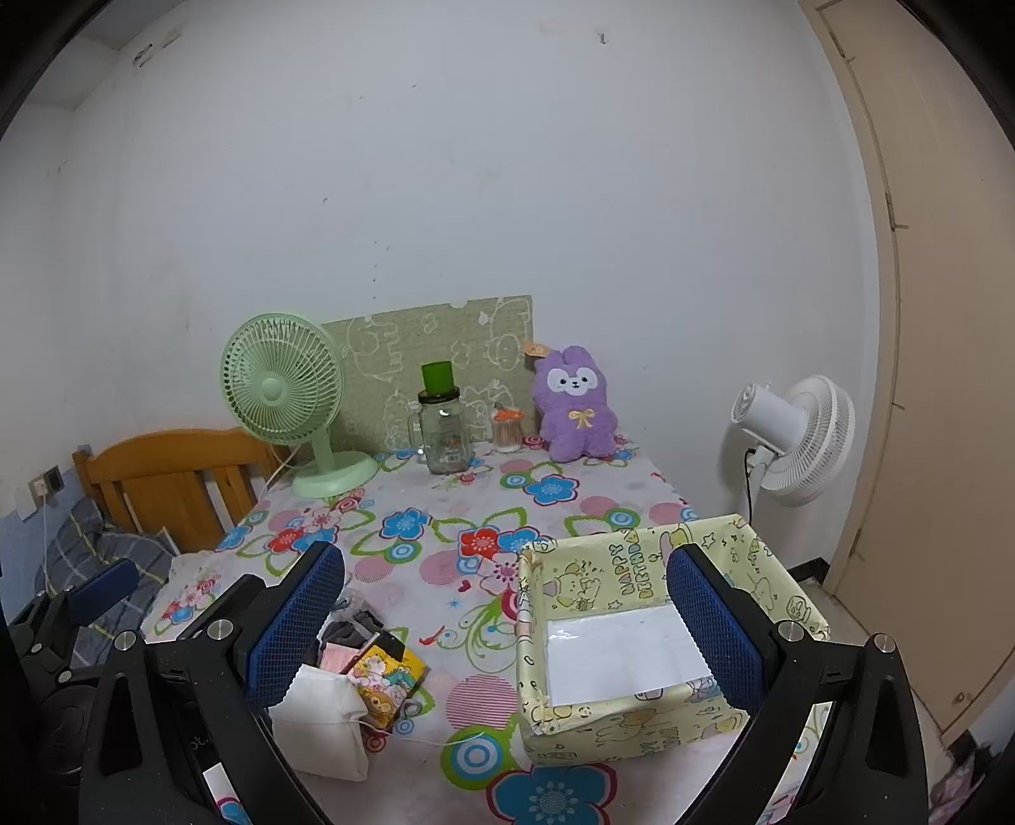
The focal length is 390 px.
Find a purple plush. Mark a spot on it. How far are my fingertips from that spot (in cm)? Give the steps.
Where the fingertips would meet: pixel (507, 543), depth ≈ 12.9 cm
Purple plush: pixel (575, 407), depth ≈ 66.2 cm
Ahead = object depth − fingertip depth = 66.2 − 12.9 = 53.3 cm
Right of the fingertips ≈ 12.0 cm
Down from the fingertips ≈ -8.5 cm
Distance = √(ahead² + right² + down²) = √(53.3² + 12.0² + (-8.5)²) = 55.3 cm
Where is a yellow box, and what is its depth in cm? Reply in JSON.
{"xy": [609, 718], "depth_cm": 15.7}
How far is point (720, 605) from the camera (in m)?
0.07
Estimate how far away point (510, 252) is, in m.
0.69
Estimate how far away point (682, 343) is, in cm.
75.9
